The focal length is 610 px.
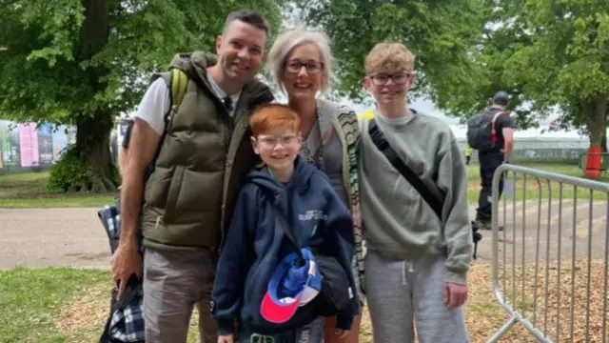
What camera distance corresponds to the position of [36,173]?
28688mm

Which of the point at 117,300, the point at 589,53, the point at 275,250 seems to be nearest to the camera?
the point at 275,250

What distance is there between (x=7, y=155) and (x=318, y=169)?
94.1ft

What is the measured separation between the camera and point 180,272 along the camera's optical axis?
8.59ft

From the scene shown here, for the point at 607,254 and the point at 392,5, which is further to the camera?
the point at 392,5

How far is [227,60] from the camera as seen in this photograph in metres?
2.62

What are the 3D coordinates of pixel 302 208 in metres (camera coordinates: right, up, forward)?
(-0.01, -0.15, 2.44)

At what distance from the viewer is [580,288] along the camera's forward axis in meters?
5.43

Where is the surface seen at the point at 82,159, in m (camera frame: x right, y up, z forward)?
(-6.74, 0.36, 18.61)

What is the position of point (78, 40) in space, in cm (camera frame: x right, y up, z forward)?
(-635, 368, 1725)

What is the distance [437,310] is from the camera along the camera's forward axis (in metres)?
2.71

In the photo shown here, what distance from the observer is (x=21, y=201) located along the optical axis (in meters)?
15.2

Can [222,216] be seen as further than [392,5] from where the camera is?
No

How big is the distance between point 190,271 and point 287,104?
84 cm

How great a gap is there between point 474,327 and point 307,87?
2.93 m

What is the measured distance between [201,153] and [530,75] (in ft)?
74.6

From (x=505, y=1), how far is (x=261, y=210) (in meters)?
32.1

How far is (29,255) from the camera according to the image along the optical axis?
789 cm

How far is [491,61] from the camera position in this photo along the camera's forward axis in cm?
2948

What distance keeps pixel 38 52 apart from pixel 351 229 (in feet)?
46.9

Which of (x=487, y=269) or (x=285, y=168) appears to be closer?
(x=285, y=168)

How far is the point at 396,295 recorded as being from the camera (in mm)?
2771

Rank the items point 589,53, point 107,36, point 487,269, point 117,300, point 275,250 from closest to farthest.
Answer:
point 275,250, point 117,300, point 487,269, point 107,36, point 589,53
